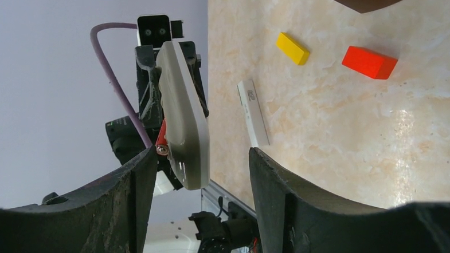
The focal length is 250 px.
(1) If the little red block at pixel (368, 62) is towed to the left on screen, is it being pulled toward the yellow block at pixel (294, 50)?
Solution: yes
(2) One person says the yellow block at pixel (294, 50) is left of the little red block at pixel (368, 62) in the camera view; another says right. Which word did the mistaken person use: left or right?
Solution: right
